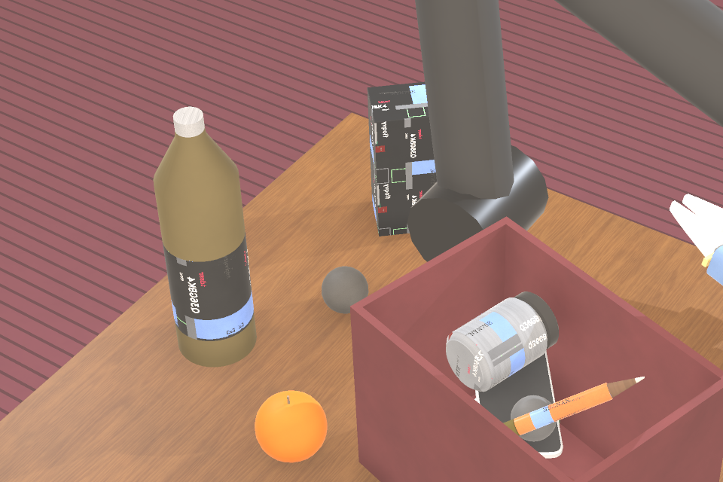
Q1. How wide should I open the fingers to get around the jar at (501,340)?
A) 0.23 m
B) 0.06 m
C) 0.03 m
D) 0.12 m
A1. B) 0.06 m

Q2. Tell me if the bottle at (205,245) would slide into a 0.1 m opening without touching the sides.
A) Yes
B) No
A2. A) Yes

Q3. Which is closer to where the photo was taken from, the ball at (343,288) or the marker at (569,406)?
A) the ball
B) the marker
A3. B) the marker

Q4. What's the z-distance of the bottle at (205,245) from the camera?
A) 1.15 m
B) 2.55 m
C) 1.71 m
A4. C) 1.71 m

